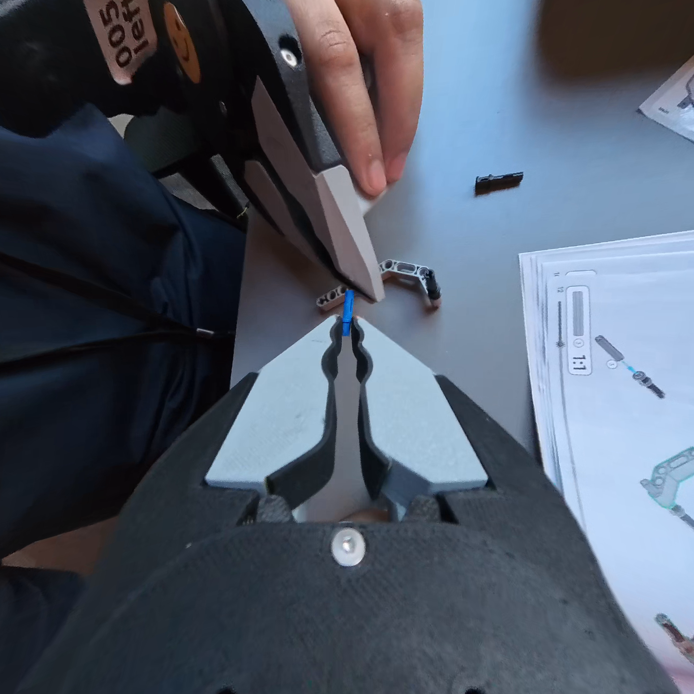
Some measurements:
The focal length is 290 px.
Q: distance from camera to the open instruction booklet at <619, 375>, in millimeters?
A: 145 millimetres
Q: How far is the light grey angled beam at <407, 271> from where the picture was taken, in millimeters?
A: 180 millimetres
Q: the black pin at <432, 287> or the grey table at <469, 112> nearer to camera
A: The black pin
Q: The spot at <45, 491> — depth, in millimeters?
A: 200 millimetres
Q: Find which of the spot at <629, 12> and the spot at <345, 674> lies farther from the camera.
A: The spot at <629, 12>
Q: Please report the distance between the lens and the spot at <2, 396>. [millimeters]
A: 173 millimetres
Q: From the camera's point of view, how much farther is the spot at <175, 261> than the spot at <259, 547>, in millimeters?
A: 215 millimetres
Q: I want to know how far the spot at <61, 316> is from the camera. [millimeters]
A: 201 millimetres
